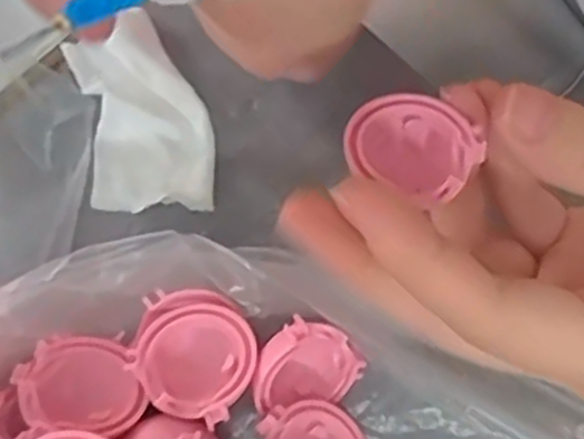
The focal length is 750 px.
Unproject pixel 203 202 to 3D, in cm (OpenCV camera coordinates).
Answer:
(-2.6, -0.5, 22.9)

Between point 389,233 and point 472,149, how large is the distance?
0.112ft

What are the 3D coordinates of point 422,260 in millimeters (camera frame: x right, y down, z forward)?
(26, 8, 149)

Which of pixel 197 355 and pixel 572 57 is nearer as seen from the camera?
pixel 197 355

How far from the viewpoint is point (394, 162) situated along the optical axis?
0.18 meters

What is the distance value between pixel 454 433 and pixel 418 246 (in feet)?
0.26

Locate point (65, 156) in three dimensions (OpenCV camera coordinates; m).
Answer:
(-0.065, -0.018, 0.233)

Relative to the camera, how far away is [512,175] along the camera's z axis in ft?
0.61

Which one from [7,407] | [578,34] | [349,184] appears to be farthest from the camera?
[578,34]

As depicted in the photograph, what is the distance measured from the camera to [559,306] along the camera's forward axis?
0.494 ft

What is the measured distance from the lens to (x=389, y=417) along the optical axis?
0.21 meters

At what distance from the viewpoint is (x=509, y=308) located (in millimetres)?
150

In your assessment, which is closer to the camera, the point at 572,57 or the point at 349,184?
the point at 349,184

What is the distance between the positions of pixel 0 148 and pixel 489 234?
146mm

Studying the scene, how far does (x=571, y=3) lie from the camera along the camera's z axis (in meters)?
0.39

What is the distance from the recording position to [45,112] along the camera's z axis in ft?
0.79

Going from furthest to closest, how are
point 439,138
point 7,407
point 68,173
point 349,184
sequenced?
point 68,173 > point 7,407 > point 439,138 > point 349,184

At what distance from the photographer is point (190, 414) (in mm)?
190

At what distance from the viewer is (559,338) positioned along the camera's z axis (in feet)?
0.49

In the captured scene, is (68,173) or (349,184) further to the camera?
(68,173)

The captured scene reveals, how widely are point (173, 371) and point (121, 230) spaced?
5.2 cm

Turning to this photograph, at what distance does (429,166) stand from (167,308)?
79 millimetres

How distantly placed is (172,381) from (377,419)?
0.186 feet
